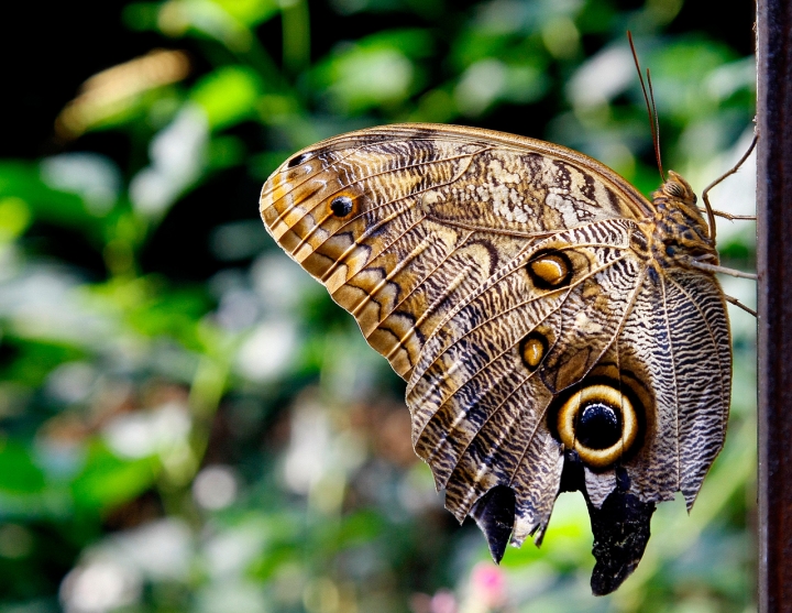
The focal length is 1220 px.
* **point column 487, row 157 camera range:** 22 centimeters
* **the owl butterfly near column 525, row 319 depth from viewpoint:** 22 centimeters
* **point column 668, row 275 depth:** 22 centimeters
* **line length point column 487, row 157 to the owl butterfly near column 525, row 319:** 3 centimeters
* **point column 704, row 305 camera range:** 21 centimeters
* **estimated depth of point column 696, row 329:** 21 centimeters
